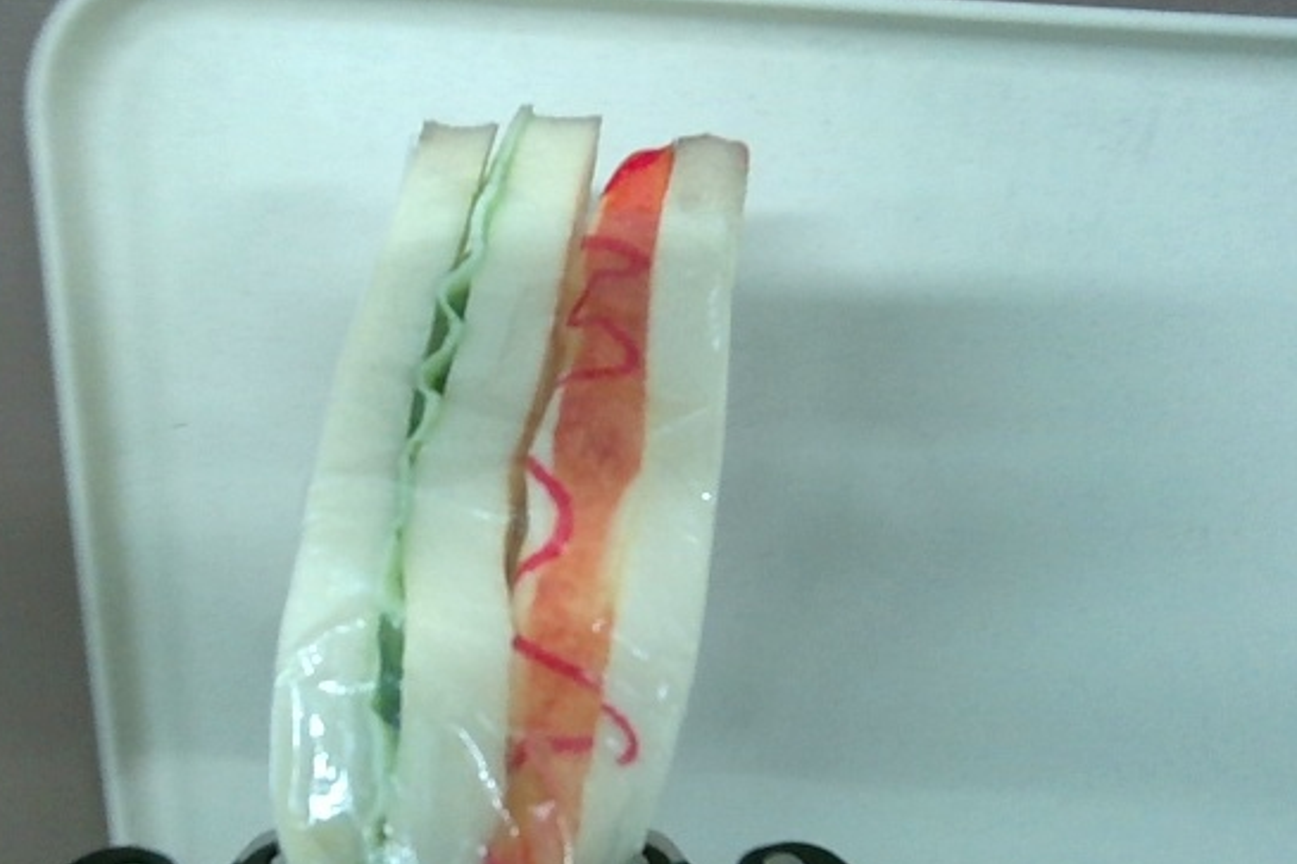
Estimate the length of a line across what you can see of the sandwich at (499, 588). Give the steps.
Real size: about 4.8 cm
Edges: (296, 559), (701, 618)
Size in the image = sqrt((701 - 296)^2 + (618 - 559)^2) = 409 px
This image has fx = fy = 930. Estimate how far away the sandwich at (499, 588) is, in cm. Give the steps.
Depth = focal length * real size / size in the image = 930 * 4.8 / 409 = 10.9 cm
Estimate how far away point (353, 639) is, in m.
0.105
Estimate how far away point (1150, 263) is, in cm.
19.7
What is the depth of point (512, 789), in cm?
10.2
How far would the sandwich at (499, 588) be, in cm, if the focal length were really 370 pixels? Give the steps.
Depth = focal length * real size / size in the image = 370 * 4.8 / 409 = 4.3 cm
